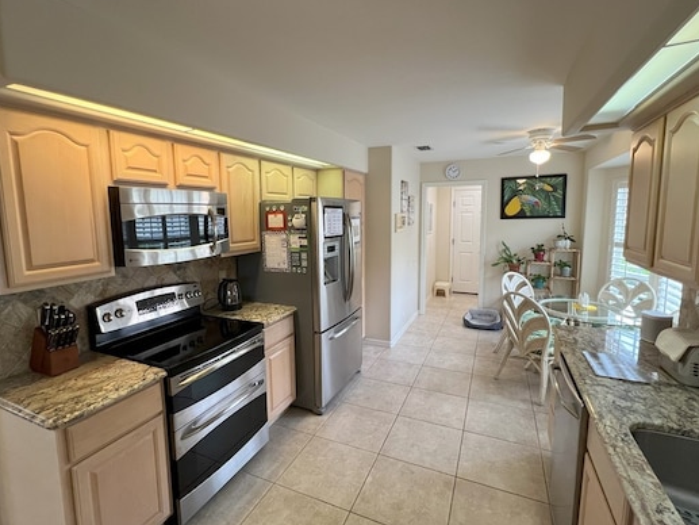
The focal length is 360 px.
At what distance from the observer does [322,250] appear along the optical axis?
2.74 metres

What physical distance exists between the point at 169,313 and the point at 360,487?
163cm

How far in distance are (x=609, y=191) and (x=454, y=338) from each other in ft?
8.29

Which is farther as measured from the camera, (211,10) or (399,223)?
(399,223)

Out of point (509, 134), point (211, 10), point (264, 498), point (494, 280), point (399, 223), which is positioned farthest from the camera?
point (494, 280)

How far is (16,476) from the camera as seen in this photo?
5.01ft

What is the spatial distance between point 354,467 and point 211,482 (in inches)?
34.7

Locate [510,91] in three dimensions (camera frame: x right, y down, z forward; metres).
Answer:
(1.01, -1.08, 2.28)

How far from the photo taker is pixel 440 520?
77.7 inches

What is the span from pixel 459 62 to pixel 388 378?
2761mm

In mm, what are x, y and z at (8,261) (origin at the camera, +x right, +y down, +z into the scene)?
(-1356, -3, 1382)

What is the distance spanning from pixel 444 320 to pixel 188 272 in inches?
154

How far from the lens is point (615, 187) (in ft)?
13.8

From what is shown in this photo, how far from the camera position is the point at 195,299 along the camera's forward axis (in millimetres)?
2551

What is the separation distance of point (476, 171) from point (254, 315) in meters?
3.97

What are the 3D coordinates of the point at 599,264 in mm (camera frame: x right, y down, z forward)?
(3097, 21, 4570)

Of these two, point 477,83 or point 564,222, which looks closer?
point 477,83

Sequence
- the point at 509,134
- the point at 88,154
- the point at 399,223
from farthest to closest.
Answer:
the point at 399,223, the point at 509,134, the point at 88,154

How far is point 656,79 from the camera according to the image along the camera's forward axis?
138 centimetres

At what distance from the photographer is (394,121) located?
9.65 feet

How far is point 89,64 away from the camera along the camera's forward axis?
1.35 metres

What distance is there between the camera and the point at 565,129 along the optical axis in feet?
6.94

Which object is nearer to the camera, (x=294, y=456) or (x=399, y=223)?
(x=294, y=456)
